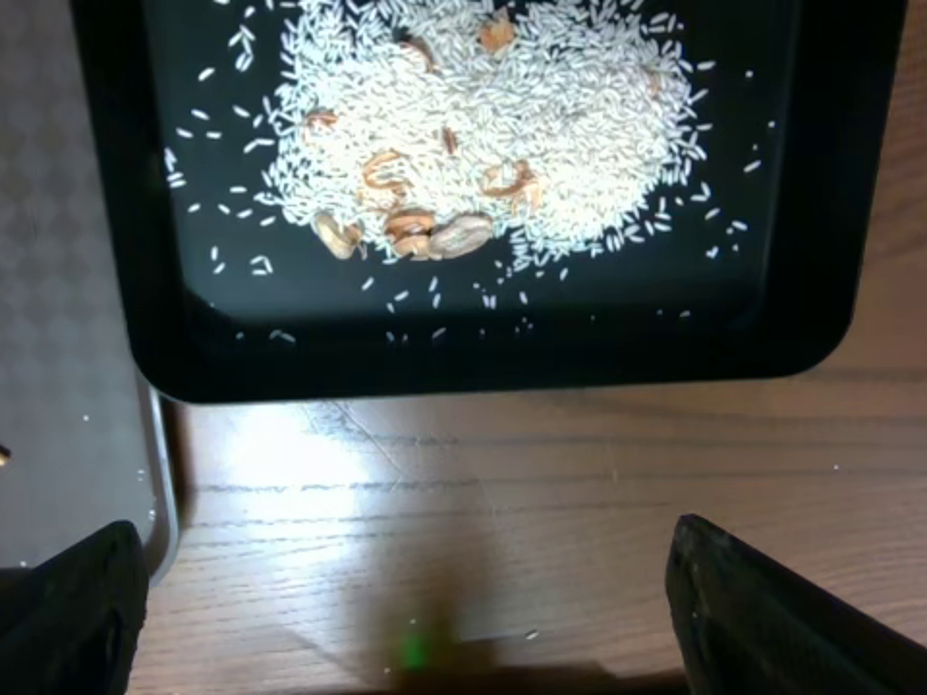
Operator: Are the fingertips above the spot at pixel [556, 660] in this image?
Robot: Yes.
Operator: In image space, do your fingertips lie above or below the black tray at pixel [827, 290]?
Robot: The fingertips appear below the black tray at pixel [827, 290] in the image.
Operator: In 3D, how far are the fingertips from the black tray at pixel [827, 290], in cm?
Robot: It's 23.0 cm.
